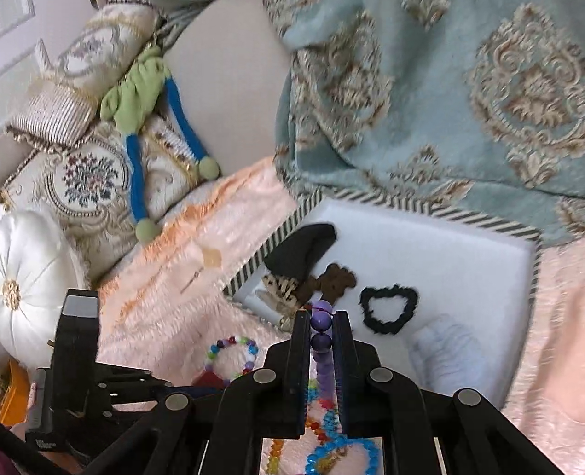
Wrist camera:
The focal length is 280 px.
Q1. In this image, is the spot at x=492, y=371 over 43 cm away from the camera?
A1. No.

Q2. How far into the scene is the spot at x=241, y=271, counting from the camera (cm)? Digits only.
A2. 36.3

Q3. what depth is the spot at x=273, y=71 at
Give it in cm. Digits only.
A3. 52.8

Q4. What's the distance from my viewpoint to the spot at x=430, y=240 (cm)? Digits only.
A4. 32.5

